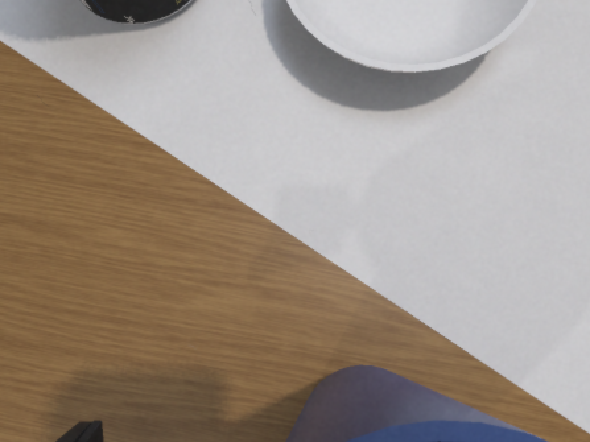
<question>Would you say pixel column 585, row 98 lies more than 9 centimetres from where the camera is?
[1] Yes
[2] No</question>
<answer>[1] Yes</answer>
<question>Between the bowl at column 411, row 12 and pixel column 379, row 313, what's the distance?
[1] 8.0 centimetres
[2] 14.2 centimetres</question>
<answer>[2] 14.2 centimetres</answer>
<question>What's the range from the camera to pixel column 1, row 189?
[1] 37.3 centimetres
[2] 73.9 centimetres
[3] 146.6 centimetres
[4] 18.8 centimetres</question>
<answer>[4] 18.8 centimetres</answer>
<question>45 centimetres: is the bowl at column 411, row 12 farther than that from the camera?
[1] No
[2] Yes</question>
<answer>[1] No</answer>
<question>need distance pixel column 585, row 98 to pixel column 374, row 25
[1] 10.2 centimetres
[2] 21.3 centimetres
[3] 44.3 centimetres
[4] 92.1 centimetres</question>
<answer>[1] 10.2 centimetres</answer>
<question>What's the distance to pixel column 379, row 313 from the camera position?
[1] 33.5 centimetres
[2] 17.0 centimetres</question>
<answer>[2] 17.0 centimetres</answer>
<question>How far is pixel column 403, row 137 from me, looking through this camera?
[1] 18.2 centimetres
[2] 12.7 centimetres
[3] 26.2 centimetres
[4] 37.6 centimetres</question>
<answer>[1] 18.2 centimetres</answer>
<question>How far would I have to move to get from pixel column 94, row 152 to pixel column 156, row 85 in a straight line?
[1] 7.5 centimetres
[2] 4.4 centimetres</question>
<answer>[2] 4.4 centimetres</answer>
